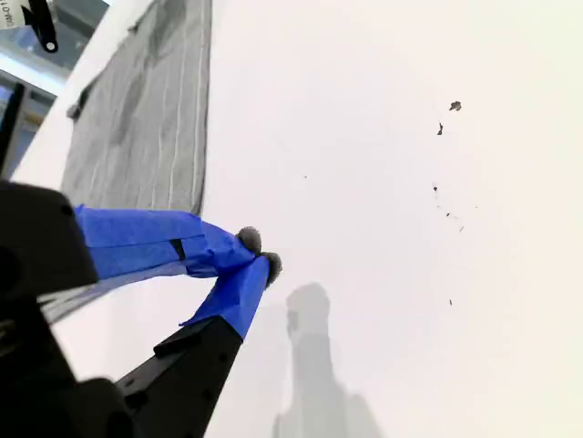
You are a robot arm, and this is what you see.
**How distant is the surface at (563, 218) from the surface at (542, 278)? (in cm) Format: JSON**
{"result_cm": 1.6}

**How distant is the surface at (375, 127) from the surface at (566, 64)? (in cm) Format: JSON**
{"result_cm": 5.8}

**How distant is the surface at (366, 199) from the surface at (536, 174)? (in cm) Format: JSON**
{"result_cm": 5.1}

**Depth to the surface at (566, 64), please. (in cm) Format: JSON**
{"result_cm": 10.9}

**I'd like the distance from the camera to the surface at (563, 218). (in cm) Format: JSON**
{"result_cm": 10.0}

**Which one is less deep in the scene, the surface at (540, 292) or the surface at (366, 199)? Format: JSON**
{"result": "surface at (540, 292)"}

**depth from camera for the surface at (375, 127)
(in cm) Format: JSON**
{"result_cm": 14.6}

